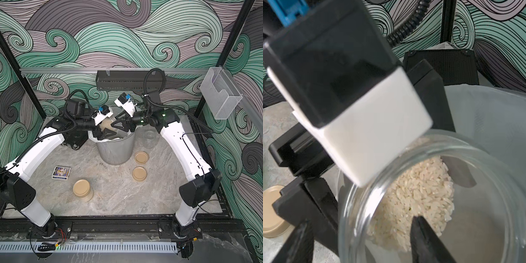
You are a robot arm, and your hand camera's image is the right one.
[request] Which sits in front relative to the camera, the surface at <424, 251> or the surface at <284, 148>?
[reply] The surface at <424, 251>.
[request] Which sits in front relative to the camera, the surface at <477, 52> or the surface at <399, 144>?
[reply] The surface at <399, 144>.
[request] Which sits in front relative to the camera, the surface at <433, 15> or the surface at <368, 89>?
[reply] The surface at <368, 89>.
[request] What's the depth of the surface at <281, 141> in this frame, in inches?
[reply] ~5 inches.
